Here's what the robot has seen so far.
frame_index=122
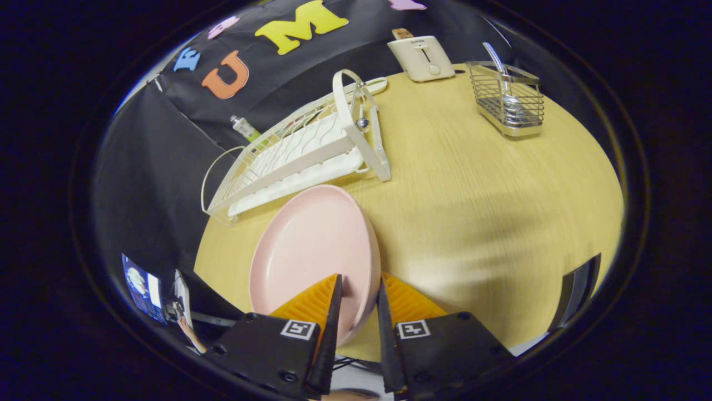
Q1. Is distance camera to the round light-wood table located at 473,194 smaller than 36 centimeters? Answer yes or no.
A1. Yes

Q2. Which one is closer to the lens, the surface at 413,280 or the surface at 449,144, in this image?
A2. surface at 413,280

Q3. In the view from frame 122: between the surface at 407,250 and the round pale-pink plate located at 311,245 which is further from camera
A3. round pale-pink plate located at 311,245

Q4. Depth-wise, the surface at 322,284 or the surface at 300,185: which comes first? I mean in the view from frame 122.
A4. surface at 322,284

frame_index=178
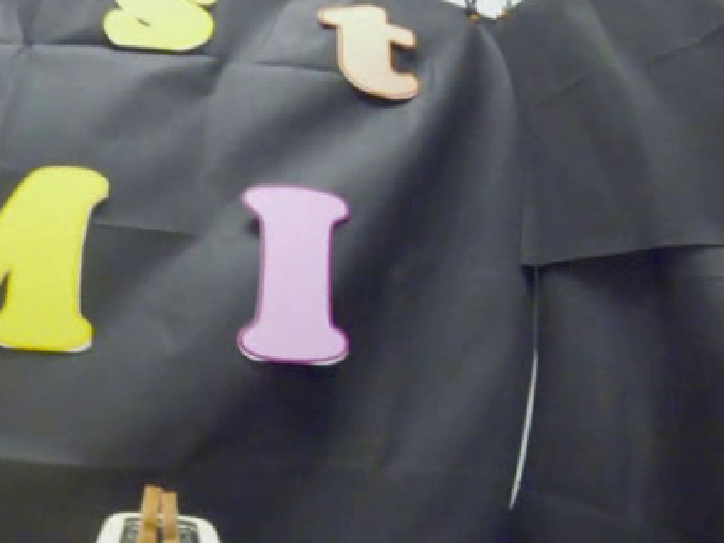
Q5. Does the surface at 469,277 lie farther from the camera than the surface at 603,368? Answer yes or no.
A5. Yes

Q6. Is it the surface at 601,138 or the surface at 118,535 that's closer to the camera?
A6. surface at 118,535

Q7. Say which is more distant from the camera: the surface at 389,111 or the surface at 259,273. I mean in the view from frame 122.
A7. surface at 389,111

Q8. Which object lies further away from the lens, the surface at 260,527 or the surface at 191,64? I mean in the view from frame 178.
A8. surface at 191,64

